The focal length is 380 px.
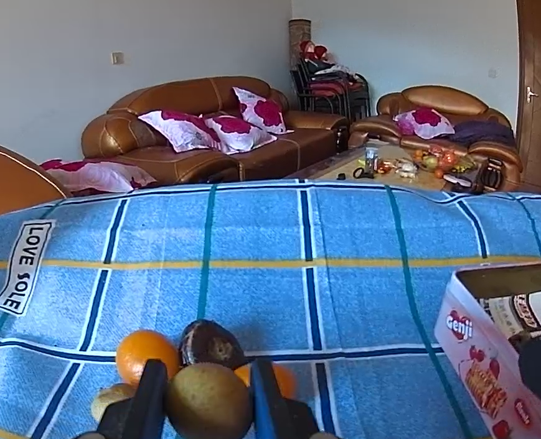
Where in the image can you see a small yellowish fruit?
(110, 398)

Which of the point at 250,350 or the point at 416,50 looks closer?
the point at 250,350

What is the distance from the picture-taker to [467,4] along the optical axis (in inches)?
124.96

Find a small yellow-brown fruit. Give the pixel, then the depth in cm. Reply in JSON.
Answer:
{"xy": [210, 403], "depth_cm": 9.3}

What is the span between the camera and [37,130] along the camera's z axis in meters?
1.95

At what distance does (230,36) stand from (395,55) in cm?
177.7

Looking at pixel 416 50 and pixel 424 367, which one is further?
pixel 416 50

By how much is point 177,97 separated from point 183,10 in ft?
2.96

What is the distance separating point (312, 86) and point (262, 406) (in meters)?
3.91

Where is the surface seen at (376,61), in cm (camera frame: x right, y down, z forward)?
(121.2, -176.6, 386.8)

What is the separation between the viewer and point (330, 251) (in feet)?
0.95

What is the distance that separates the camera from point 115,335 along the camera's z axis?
23.4cm

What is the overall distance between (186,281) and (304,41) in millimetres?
4158

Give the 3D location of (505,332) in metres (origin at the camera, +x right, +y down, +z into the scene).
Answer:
(0.178, 0.074, 0.234)

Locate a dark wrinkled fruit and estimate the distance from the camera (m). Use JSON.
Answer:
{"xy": [213, 344], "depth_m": 0.201}

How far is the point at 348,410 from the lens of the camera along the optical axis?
186 millimetres

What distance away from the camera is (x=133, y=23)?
2.39 metres

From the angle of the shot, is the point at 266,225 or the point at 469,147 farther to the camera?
the point at 469,147

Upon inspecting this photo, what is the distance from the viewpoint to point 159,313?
24.9 centimetres

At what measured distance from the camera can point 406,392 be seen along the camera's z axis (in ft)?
0.64
